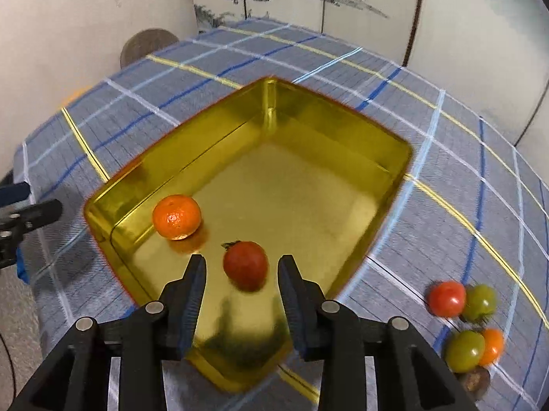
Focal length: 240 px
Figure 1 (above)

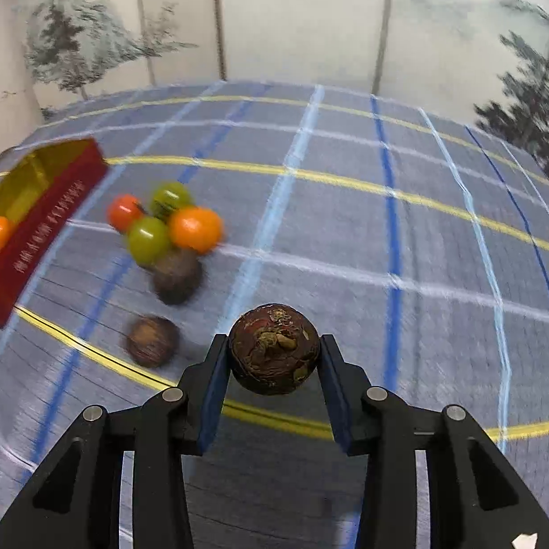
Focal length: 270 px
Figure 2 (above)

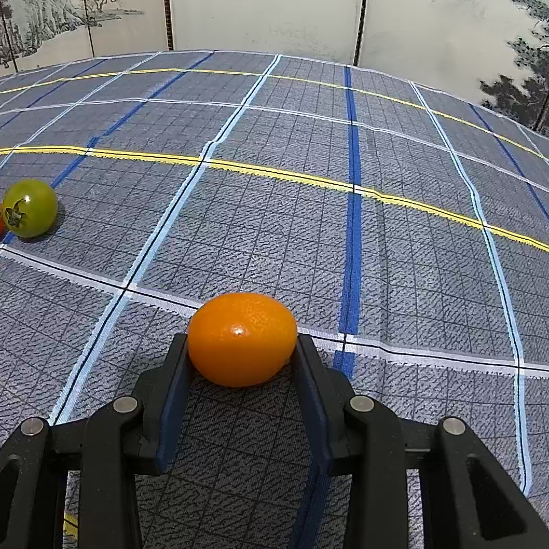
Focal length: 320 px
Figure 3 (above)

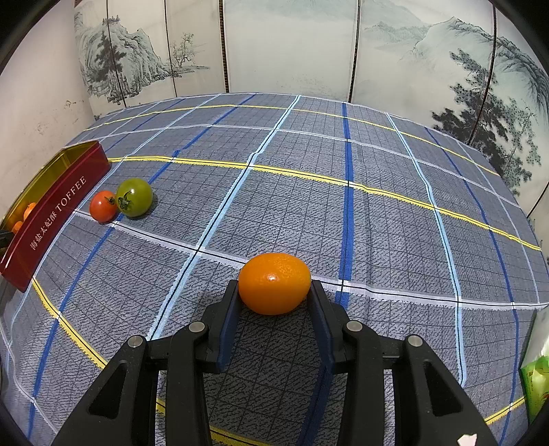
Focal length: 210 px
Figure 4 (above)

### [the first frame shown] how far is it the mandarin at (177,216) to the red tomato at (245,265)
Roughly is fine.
Measured in 3D, the distance from the mandarin at (177,216) to the red tomato at (245,265) is 6cm.

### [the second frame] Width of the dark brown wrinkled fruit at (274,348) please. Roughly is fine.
The dark brown wrinkled fruit at (274,348) has a width of 4cm.

